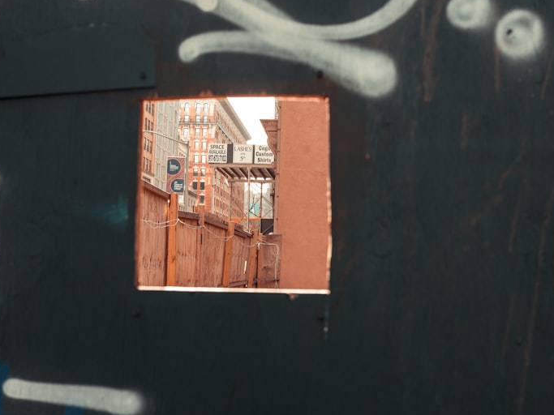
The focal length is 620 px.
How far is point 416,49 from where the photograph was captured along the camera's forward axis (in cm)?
237

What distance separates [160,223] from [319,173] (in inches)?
155

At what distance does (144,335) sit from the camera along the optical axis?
7.93 feet

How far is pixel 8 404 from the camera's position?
2.47 m

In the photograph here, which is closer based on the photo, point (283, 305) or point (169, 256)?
point (283, 305)

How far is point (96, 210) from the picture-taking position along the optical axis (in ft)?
8.18

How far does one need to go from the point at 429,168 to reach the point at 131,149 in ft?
3.87

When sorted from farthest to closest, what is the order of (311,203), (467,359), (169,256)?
(311,203), (169,256), (467,359)

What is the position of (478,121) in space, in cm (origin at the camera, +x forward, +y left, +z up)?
(232, -76, 33)

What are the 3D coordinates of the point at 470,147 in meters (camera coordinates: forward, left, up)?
(2.31, -0.73, 0.22)

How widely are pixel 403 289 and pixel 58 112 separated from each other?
1.56 metres

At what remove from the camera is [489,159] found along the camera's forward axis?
90.7 inches

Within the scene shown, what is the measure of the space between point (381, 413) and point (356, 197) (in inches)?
32.0

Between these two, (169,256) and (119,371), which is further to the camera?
(169,256)

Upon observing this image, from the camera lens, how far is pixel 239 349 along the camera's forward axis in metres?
2.36

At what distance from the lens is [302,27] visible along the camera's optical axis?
2430mm

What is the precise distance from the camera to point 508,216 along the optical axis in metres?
2.27

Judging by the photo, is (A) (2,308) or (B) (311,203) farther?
(B) (311,203)

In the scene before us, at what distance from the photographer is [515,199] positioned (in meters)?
2.27

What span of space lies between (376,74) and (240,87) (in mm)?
533

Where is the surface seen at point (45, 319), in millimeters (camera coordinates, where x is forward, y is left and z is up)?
(2485, 926, -449)

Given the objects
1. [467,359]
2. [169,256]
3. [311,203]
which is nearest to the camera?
[467,359]

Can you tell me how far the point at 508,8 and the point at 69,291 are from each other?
2.03 meters
